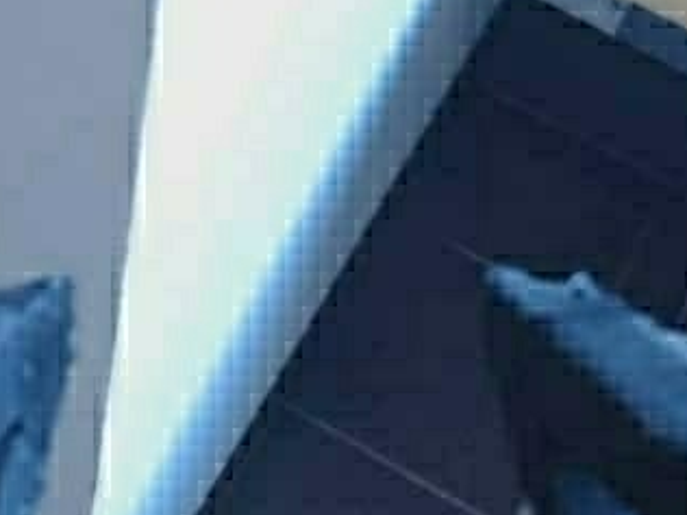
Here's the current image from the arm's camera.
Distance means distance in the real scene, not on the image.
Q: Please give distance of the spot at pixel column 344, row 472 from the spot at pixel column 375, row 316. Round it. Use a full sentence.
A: The Euclidean distance from the spot at pixel column 344, row 472 to the spot at pixel column 375, row 316 measures 18 cm.
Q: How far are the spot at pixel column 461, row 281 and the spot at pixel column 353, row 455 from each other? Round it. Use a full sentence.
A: From the spot at pixel column 461, row 281 to the spot at pixel column 353, row 455 it is 24 cm.
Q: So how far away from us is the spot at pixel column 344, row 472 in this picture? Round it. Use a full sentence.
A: The spot at pixel column 344, row 472 sits 140 cm from the camera.
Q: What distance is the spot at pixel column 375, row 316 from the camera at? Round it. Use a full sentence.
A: From the lens, the spot at pixel column 375, row 316 is about 149 cm away.
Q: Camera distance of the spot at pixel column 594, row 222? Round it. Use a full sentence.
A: The distance between the lens and the spot at pixel column 594, row 222 is 160 cm.
